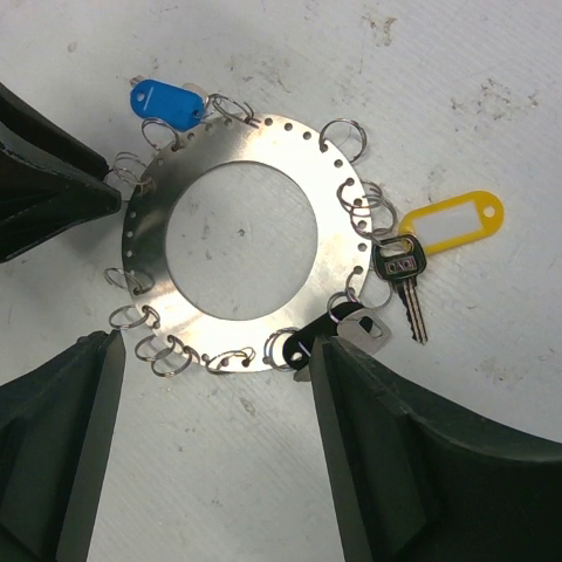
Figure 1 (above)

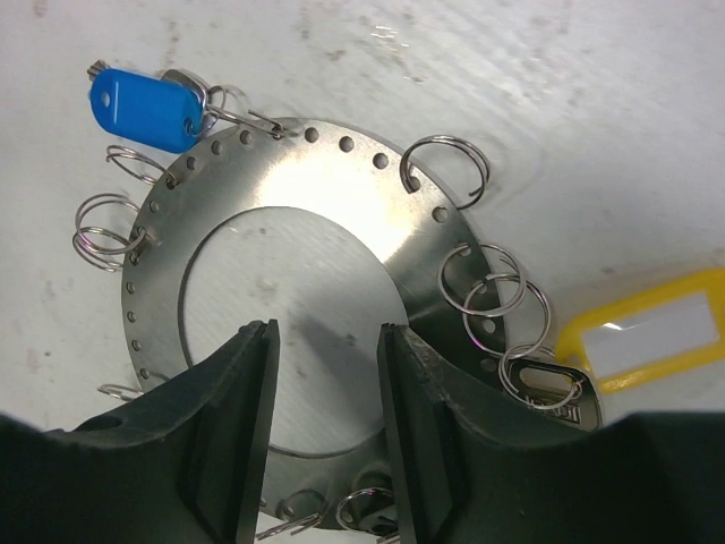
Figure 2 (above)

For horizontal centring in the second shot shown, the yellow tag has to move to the left.
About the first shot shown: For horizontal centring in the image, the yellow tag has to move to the left.
